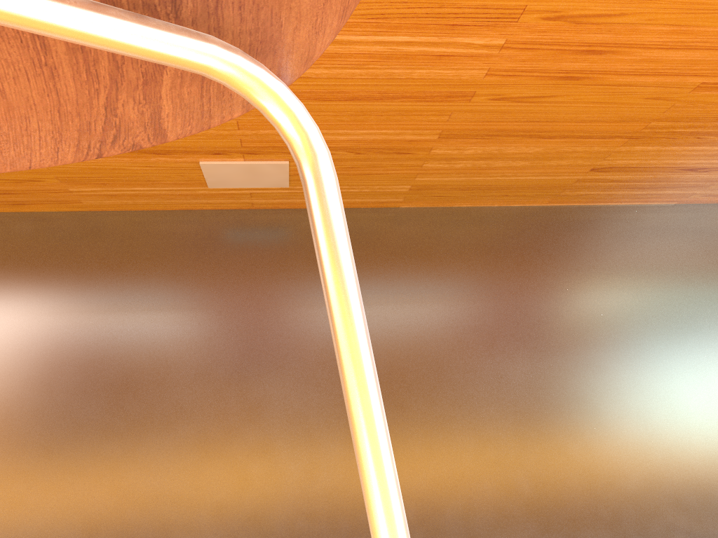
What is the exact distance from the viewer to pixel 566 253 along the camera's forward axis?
3.46 feet

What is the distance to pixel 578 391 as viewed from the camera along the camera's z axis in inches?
39.5

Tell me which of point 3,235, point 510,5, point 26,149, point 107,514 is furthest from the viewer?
point 3,235

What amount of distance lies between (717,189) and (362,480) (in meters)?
1.04

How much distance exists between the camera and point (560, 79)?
25.2 inches

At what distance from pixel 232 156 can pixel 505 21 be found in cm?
39

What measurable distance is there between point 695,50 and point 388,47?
0.98 ft

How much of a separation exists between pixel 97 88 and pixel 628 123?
27.4 inches

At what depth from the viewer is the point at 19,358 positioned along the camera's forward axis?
0.92 m

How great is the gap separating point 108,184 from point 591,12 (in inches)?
25.8

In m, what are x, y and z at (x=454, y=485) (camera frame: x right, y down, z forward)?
(0.15, 0.33, 0.95)

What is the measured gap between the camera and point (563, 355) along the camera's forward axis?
1014 mm

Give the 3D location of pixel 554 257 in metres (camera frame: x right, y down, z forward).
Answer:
(0.33, -0.02, 1.05)

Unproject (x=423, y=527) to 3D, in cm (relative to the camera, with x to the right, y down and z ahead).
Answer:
(10, 39, 93)

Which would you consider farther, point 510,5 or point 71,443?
point 71,443

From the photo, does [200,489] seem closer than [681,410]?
Yes

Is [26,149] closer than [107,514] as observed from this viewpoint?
Yes

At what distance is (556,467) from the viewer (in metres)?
0.97

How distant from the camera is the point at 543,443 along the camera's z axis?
98 centimetres

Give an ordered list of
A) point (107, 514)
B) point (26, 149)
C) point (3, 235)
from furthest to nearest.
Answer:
point (3, 235)
point (107, 514)
point (26, 149)

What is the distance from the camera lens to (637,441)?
998 mm

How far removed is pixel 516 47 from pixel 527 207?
0.52m

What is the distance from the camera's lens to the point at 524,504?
96cm
